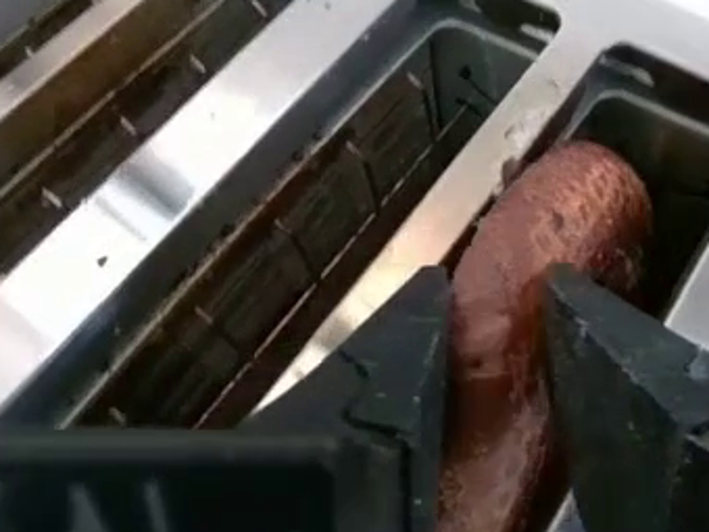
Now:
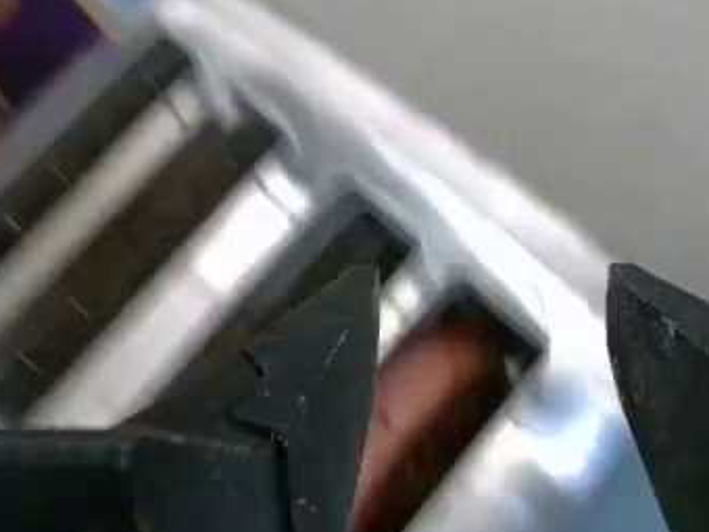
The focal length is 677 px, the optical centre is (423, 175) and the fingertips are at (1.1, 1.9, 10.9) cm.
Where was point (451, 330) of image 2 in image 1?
[598, 143]
